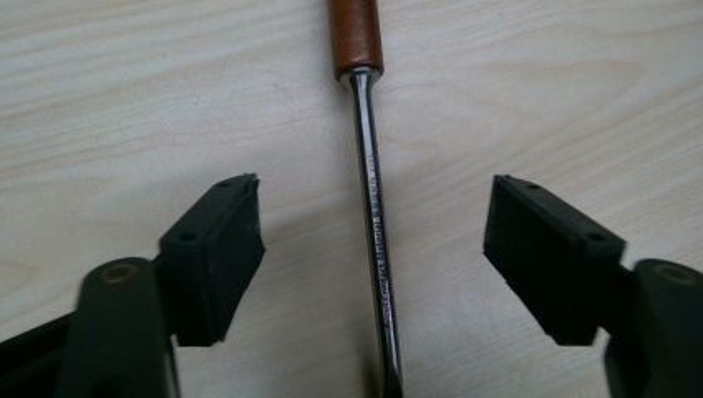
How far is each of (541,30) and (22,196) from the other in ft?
0.667

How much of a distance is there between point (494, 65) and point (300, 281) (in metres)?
0.113

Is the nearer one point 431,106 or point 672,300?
point 672,300

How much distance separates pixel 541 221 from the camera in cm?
7.7

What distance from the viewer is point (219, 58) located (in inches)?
5.20

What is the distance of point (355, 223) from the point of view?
13.2 cm

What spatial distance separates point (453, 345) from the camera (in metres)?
0.132

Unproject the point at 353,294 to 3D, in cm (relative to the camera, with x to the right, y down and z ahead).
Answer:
(0.1, 3.4, 13.0)

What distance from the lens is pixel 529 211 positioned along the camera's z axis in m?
0.081

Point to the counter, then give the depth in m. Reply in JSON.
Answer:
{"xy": [125, 100], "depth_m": 0.127}

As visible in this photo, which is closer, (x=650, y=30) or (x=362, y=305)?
(x=362, y=305)

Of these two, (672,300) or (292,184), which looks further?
(292,184)

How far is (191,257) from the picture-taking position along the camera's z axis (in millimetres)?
67

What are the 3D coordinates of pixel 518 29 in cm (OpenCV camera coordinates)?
(6.8, -7.0, 14.6)

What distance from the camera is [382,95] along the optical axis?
5.43 inches

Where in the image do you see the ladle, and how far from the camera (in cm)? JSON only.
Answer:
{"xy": [375, 241], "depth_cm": 10.1}

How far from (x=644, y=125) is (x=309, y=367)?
16.5cm

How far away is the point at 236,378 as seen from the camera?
0.404ft

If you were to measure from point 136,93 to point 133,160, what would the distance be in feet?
0.079
